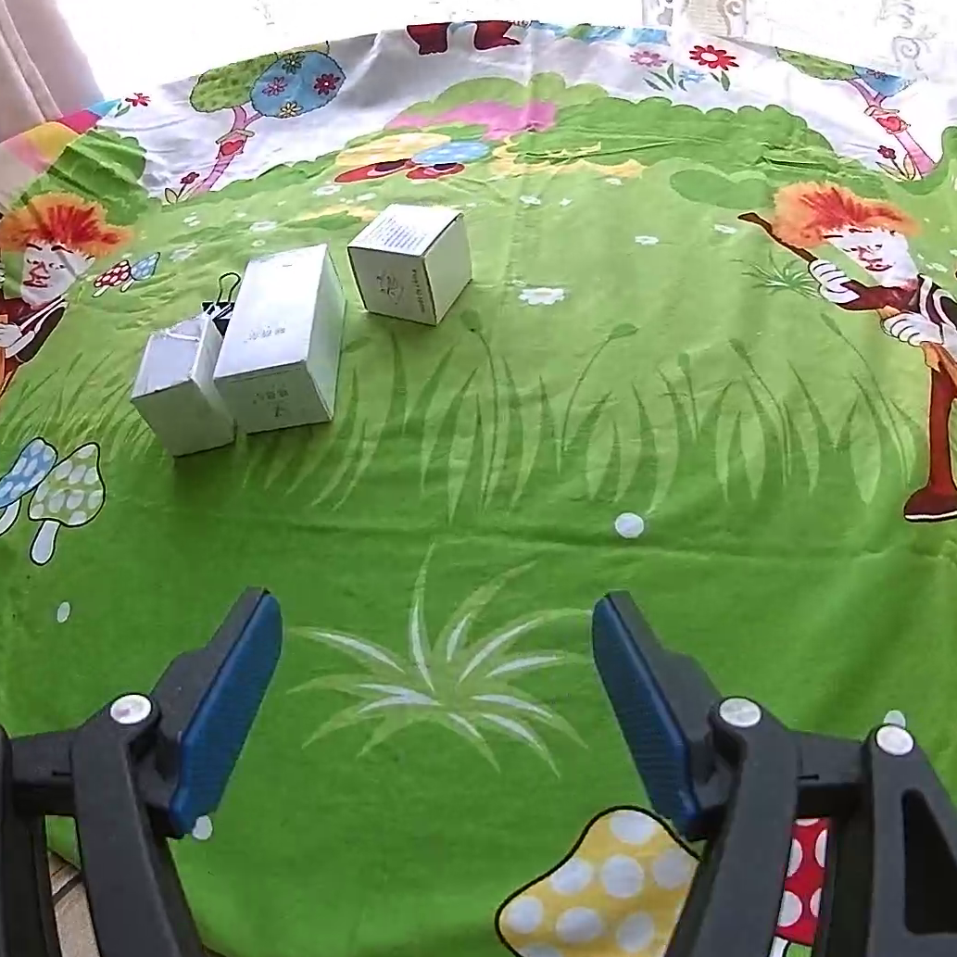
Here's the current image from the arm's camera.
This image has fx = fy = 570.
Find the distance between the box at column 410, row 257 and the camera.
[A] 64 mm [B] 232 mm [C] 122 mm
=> B
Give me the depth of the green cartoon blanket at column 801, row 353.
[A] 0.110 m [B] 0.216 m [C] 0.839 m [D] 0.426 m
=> B
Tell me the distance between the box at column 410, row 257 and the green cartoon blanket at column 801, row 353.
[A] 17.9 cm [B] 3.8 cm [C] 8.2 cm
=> A
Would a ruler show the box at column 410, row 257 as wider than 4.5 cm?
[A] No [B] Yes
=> B
